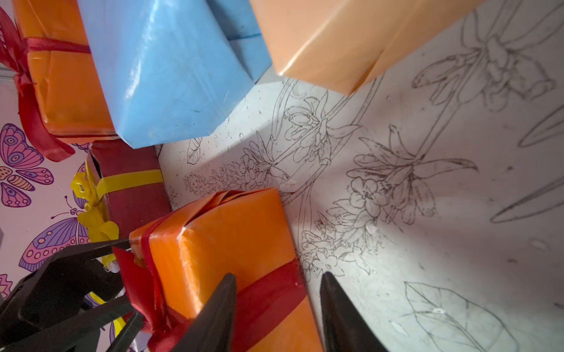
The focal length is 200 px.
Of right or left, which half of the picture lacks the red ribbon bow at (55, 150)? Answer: Right.
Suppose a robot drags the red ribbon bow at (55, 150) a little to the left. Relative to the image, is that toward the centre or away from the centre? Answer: Away from the centre.
